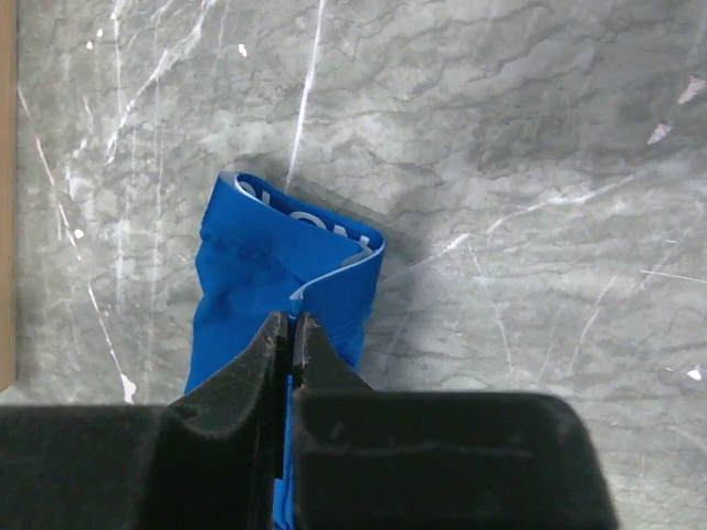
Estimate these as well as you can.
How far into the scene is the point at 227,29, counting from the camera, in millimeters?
202 millimeters
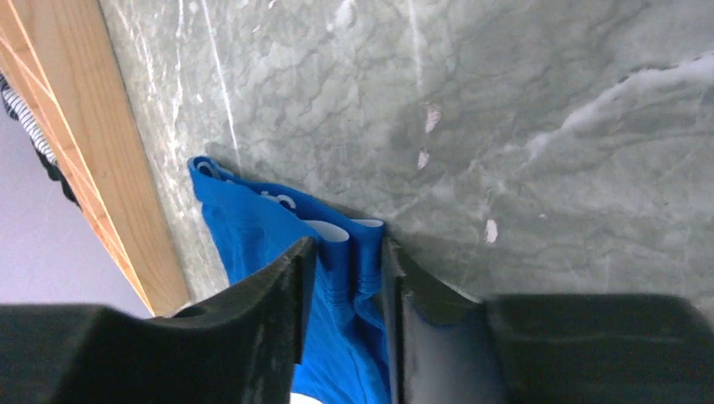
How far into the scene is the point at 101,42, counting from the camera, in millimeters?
282 millimeters
